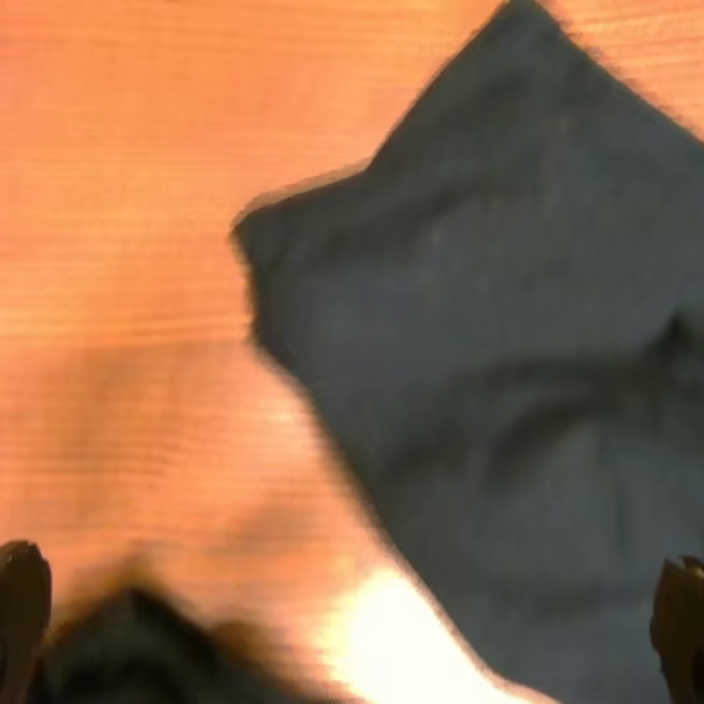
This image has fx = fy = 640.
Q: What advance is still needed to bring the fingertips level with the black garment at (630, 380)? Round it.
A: Roughly 16 centimetres
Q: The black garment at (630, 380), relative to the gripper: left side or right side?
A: Right
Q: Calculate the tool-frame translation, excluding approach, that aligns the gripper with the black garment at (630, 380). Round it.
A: 11 centimetres right, then 5 centimetres down
